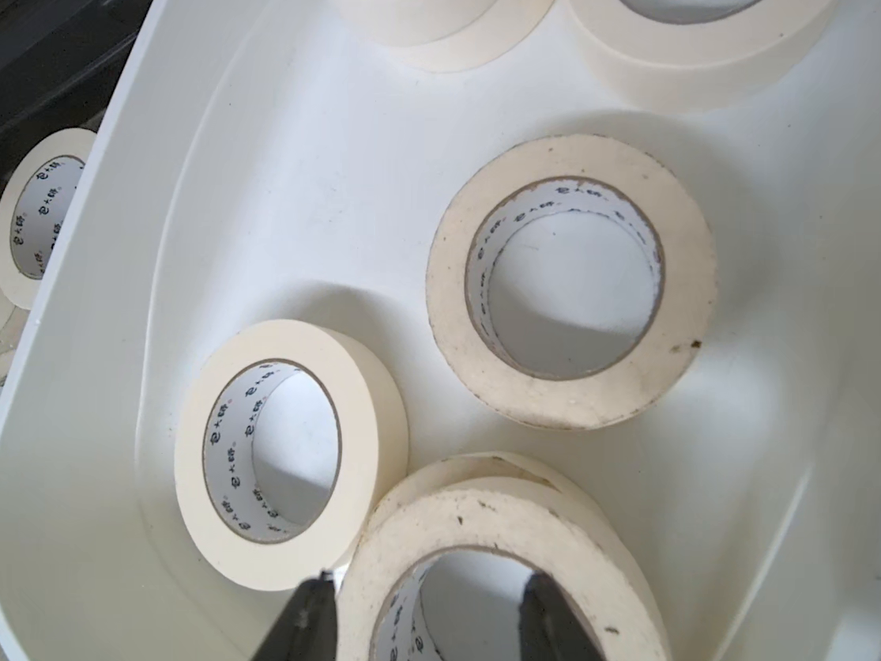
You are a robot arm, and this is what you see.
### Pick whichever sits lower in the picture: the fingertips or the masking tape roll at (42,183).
The fingertips

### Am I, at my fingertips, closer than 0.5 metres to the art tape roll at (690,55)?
Yep

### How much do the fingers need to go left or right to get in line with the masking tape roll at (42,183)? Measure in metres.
0.268 metres left

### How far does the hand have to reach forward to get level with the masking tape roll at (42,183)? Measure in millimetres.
Around 303 millimetres

